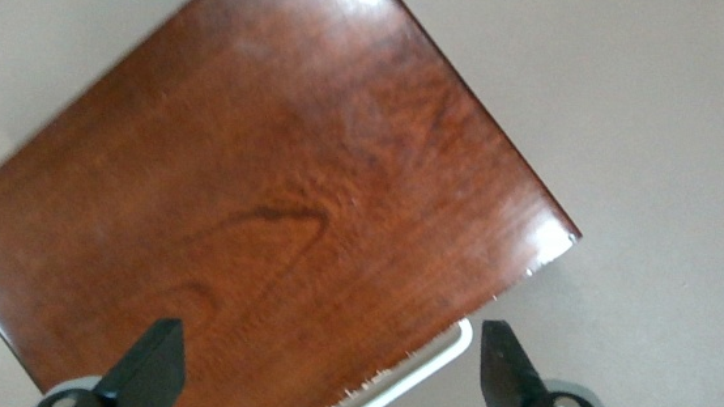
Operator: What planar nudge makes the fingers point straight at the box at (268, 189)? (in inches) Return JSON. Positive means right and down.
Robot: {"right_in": -1.9, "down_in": -1.1}
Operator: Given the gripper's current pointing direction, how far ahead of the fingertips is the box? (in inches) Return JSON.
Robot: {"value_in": 5.9}
